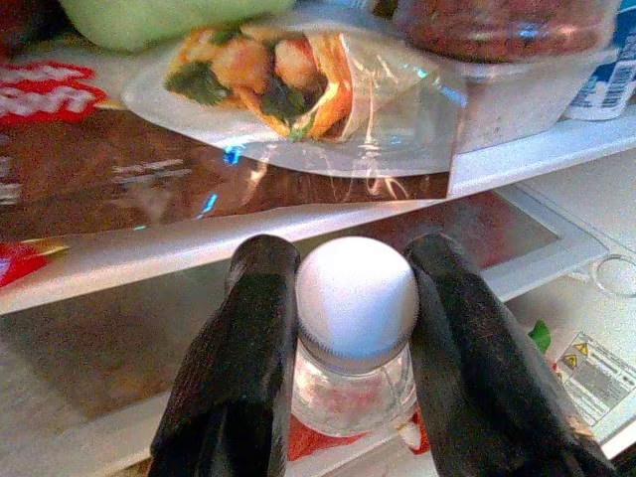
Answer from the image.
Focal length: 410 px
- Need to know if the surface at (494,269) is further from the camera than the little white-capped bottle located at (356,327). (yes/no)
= Yes
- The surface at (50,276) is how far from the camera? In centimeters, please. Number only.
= 11.2
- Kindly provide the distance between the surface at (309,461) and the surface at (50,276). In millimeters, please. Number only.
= 382
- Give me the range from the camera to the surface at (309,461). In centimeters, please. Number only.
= 41.7
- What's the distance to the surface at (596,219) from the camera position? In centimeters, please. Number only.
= 40.0
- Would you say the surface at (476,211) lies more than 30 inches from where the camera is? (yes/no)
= No
